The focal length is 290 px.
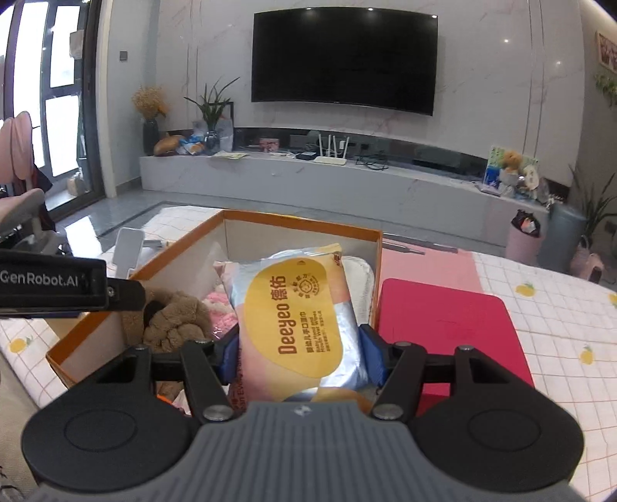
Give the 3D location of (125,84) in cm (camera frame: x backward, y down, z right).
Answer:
(-181.6, -153.6, -156.7)

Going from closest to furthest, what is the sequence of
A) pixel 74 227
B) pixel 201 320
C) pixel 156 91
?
pixel 201 320 < pixel 74 227 < pixel 156 91

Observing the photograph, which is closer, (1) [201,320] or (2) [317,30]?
(1) [201,320]

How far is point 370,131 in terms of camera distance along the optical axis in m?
1.750

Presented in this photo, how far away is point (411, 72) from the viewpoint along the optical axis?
1.390 metres

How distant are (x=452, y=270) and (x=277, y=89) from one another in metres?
1.740

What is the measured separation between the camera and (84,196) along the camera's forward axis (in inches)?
75.36

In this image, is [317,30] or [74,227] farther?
[74,227]

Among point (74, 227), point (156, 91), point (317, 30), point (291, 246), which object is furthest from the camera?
point (156, 91)

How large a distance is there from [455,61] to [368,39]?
577 mm

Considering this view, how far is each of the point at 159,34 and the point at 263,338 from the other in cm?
291.9

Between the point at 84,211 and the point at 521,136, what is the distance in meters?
3.320

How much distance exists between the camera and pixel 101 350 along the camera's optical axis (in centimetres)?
19.2

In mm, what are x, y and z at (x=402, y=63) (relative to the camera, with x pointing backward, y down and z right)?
(-1378, -1189, 590)

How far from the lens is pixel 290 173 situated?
1.786 metres

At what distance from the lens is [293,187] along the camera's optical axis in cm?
182.5

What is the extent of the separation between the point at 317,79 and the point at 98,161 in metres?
1.938

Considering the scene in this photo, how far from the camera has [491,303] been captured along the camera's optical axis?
21.5 centimetres

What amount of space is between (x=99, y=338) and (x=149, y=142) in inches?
96.89

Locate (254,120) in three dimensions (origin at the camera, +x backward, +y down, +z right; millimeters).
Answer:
(-1946, -1039, -376)

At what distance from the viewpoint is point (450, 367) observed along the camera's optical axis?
0.269 feet

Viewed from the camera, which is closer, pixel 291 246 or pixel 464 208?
pixel 291 246

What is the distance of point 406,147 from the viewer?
1.733 meters
